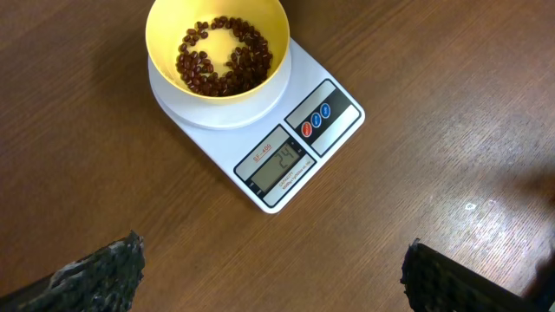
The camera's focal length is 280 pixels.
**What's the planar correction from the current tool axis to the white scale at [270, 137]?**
Left by 0.3 inches and down by 1.4 inches

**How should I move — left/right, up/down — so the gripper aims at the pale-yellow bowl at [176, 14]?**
Left by 3.6 inches and up by 3.0 inches

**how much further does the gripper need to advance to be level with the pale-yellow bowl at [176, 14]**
8.4 inches

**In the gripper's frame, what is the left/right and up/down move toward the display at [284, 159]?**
Right by 0.2 inches and down by 2.2 inches

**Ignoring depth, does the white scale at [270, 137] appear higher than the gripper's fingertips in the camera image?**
Yes

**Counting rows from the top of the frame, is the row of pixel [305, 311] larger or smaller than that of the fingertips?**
Larger

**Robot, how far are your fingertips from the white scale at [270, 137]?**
7.8 inches

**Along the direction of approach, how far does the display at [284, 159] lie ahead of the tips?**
7.4 inches

